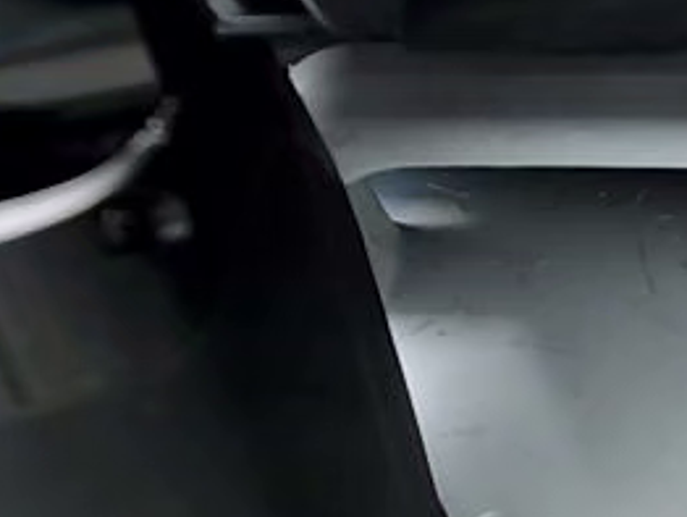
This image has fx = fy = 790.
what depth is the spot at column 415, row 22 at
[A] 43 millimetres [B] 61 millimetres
B

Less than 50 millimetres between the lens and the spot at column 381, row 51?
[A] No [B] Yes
A

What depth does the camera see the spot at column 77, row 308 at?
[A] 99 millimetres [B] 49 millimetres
B

